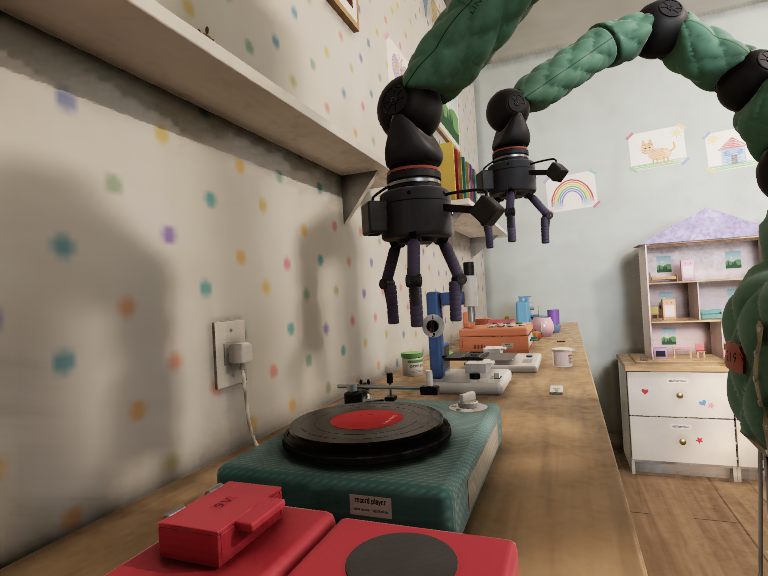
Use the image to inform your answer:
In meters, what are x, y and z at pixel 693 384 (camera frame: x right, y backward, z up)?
(1.507, -2.297, -0.470)

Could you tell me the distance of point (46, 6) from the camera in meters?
0.451

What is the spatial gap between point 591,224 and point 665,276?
500mm

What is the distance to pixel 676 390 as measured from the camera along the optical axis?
2.323m

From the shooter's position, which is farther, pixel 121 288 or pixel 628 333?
pixel 628 333

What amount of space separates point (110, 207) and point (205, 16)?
1.208ft

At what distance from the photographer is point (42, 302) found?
476mm

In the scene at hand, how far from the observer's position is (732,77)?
0.830m

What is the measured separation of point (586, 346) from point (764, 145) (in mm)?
2204

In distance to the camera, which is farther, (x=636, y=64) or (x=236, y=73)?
(x=636, y=64)

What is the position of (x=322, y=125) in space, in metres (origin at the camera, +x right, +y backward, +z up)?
(-0.105, -0.807, 0.278)

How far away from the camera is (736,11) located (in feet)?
8.443

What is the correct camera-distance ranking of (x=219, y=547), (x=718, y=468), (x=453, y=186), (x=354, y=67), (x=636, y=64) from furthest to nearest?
(x=636, y=64) > (x=718, y=468) > (x=453, y=186) > (x=354, y=67) > (x=219, y=547)

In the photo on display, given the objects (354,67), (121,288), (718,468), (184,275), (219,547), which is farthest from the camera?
(718,468)

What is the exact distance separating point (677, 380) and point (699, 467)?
0.454m

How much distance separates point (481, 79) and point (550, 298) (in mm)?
1485

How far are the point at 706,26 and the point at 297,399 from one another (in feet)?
3.303

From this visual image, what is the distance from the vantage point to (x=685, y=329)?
8.454ft

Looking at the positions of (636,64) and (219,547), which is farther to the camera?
(636,64)

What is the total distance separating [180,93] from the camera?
2.137 feet

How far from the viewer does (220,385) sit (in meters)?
0.701

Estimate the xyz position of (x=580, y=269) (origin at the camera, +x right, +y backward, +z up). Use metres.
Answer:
(1.193, -2.866, 0.112)

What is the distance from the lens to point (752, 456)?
7.262 feet
